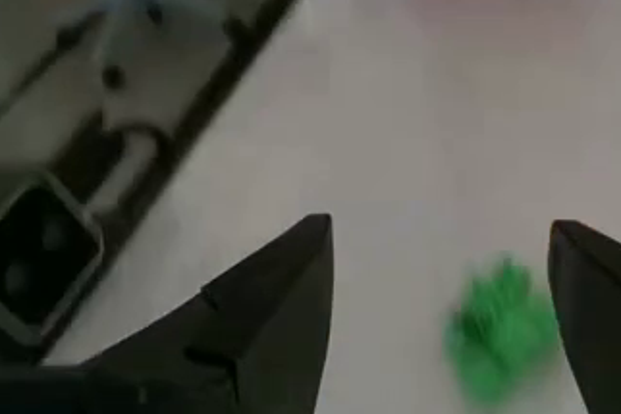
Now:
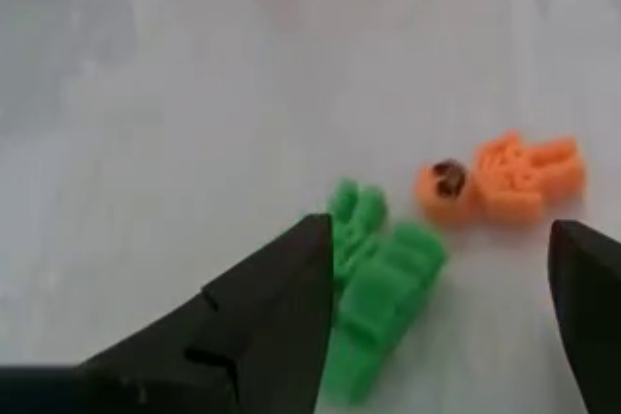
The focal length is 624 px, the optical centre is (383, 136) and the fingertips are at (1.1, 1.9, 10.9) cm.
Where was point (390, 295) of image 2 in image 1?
[524, 343]
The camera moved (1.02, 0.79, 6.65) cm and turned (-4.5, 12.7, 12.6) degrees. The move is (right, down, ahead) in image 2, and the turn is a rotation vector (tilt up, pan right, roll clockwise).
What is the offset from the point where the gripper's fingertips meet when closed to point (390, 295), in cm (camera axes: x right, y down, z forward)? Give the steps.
Same point in image 1: (524, 343)
Lens distortion: small
Corrected for the turn = (524, 343) rotated by (4.5, -12.7, -12.6) degrees = (417, 266)
Disparity in y = 266 - 295 = -29 px
Pixels from centre = 266 - 136 = 130 px
Depth = (focal length * move down - pixels from centre * move ahead) / disparity = (624 * 0.79 - 130 * 6.65) / (-29) = (492.96 - 864.5) / (-29) = -371.54 / (-29) = 12.8 cm
Right of the camera = (x - centre x) * depth / focal length = (390 - 383) * 12.8 / 624 = 0.1 cm
Down from the camera = (y - centre y) * depth / focal length = (295 - 136) * 12.8 / 624 = 3.3 cm
Offset = (right, down, depth) - fingertips = (0.1, 3.3, 12.8) - (1.1, 1.9, 10.9) = (-1.0, 1.4, 1.9) cm
Is that point where the fingertips would close? no
